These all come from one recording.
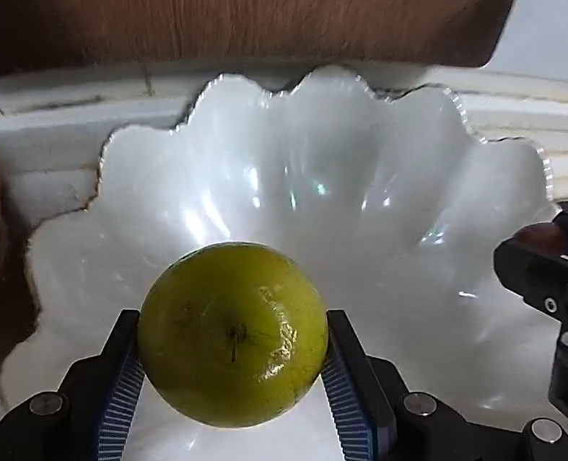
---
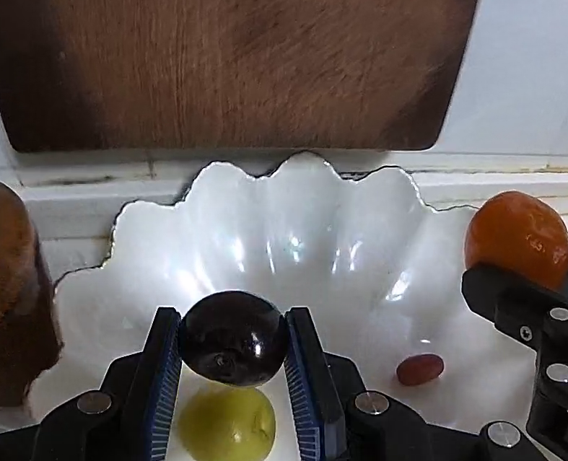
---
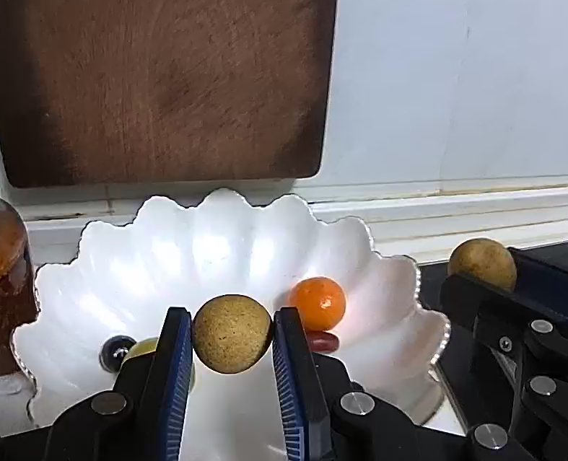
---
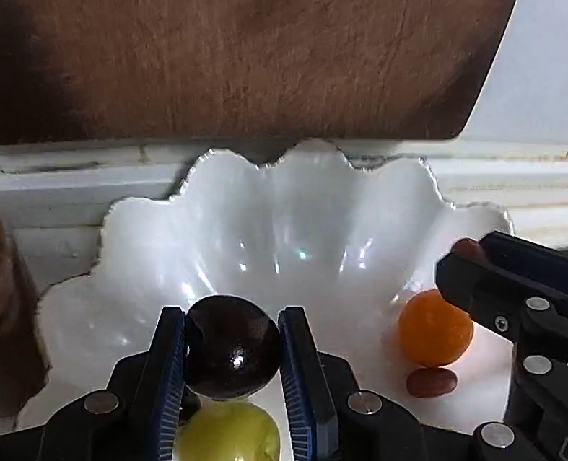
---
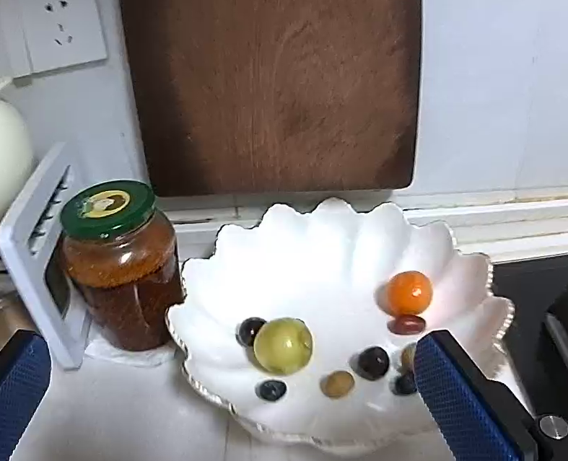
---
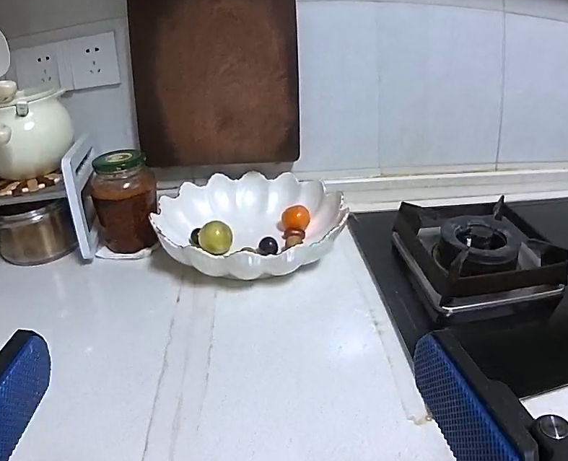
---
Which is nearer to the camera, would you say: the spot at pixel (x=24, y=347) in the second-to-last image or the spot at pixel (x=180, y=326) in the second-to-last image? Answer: The spot at pixel (x=24, y=347) in the second-to-last image
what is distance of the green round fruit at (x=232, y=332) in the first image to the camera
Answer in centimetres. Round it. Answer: Approx. 9 centimeters
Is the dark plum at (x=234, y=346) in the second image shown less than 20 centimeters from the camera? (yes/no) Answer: Yes
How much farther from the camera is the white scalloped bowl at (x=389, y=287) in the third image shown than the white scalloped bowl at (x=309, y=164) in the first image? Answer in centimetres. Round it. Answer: 9 centimeters
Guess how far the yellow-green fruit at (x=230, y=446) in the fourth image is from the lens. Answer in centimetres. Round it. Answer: Approx. 17 centimeters
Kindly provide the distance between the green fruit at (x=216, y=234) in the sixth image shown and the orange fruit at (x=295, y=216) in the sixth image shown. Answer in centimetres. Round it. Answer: Approx. 13 centimeters
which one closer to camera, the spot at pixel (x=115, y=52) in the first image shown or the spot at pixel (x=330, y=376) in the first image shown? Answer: The spot at pixel (x=330, y=376) in the first image shown
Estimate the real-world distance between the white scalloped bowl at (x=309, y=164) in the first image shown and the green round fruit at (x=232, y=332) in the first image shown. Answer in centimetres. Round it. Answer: Approx. 17 centimeters
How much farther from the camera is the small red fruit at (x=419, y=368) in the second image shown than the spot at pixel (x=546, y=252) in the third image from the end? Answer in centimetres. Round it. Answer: 11 centimeters
